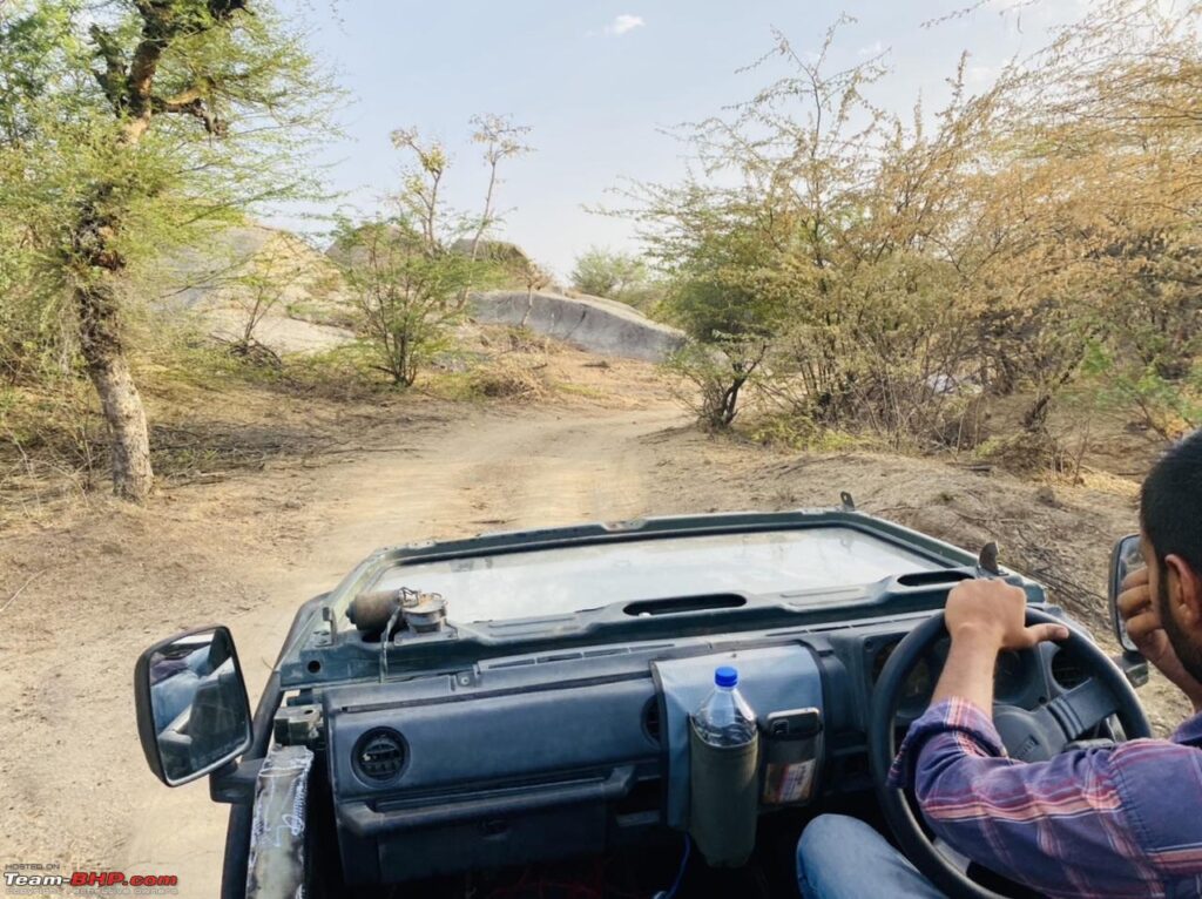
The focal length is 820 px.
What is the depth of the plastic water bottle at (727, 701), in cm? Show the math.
Opposite edges: (724, 665), (724, 747)
True size ≈ 16.7 cm
Size in pixels = 747 - 665 = 82 px
Distance = focal length * true size / size in pixels = 820 * 16.7 / 82 = 167.0 cm
